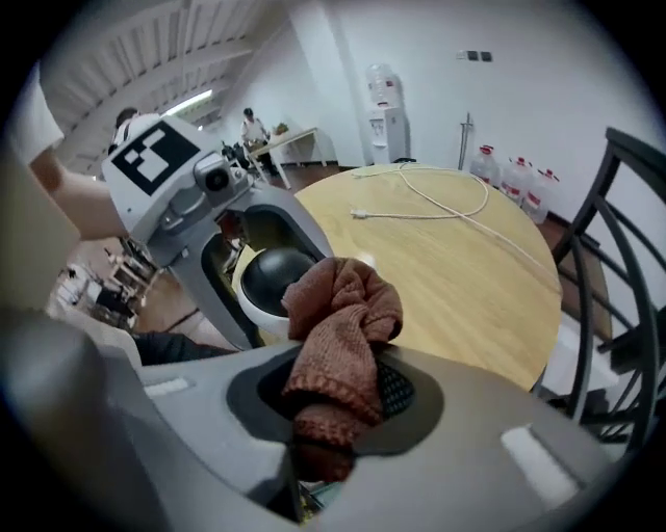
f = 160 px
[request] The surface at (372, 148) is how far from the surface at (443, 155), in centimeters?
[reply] Estimated: 84.3 cm.
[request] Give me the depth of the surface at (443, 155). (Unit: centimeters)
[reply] That's 131.6 cm.
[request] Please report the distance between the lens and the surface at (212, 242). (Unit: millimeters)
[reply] 100 mm, roughly.
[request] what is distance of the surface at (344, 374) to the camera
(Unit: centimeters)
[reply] The camera is 6.6 cm from the surface at (344, 374).
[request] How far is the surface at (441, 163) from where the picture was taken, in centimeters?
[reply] Somewhere near 139.2 cm.
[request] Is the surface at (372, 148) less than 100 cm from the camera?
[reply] No
